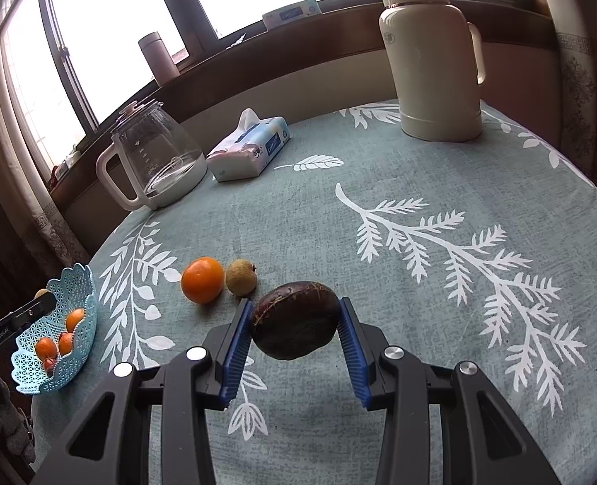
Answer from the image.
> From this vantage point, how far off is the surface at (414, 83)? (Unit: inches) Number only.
9.7
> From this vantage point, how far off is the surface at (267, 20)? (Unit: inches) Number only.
15.5
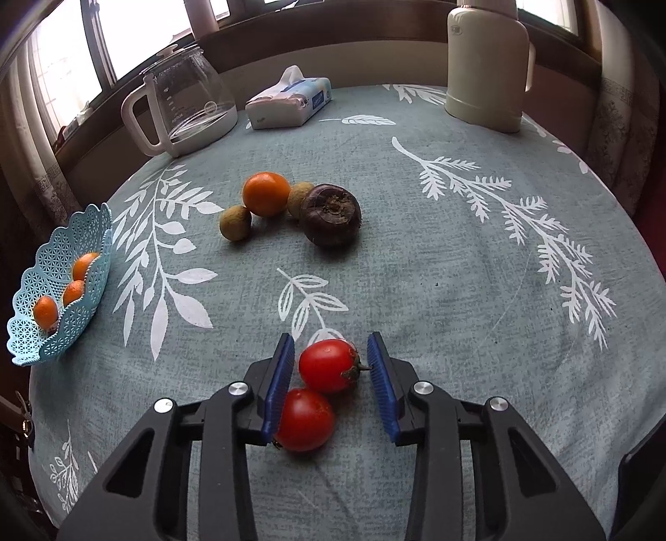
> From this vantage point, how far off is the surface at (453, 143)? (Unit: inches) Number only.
9.1
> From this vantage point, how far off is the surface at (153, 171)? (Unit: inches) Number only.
13.6
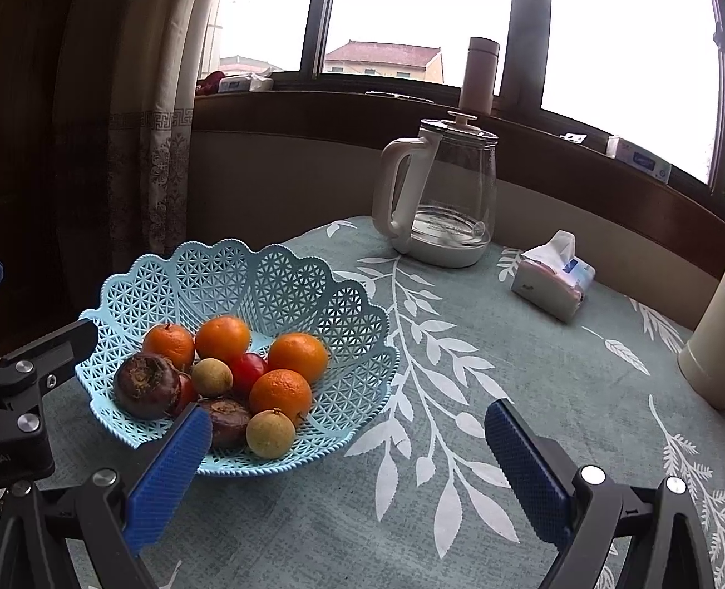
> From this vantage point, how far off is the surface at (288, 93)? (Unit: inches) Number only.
27.1
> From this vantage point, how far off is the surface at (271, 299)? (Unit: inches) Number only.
11.7
